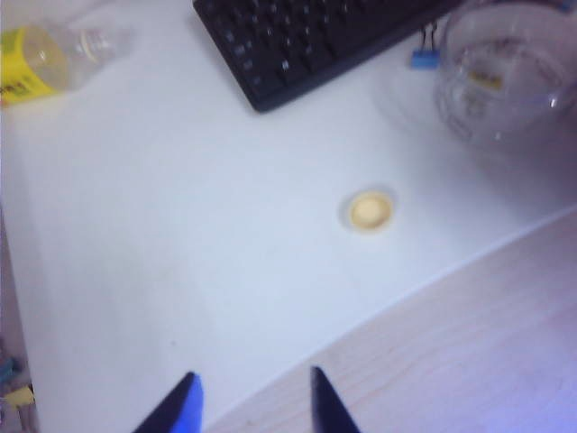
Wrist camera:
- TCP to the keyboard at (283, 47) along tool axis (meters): 0.325
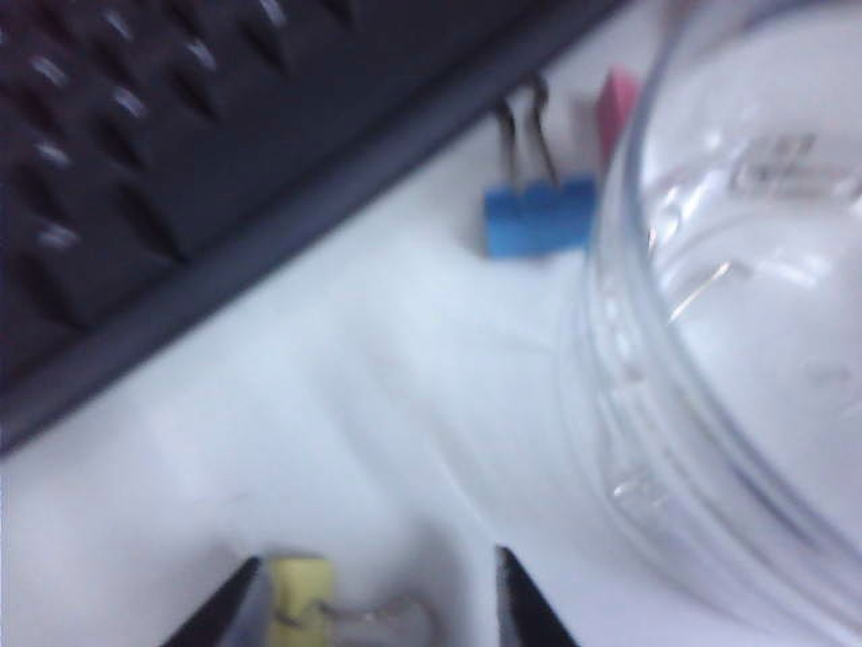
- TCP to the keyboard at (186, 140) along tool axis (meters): 0.071
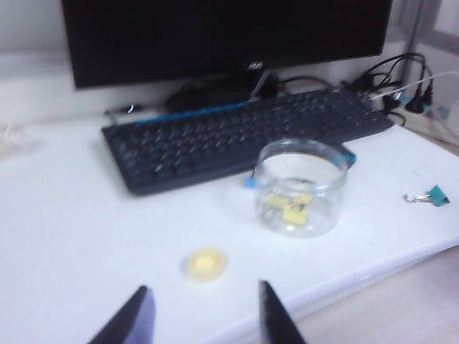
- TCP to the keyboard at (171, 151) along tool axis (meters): 0.374
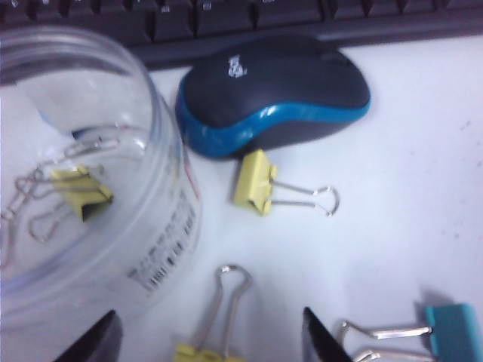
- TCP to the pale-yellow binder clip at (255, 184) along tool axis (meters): 0.065
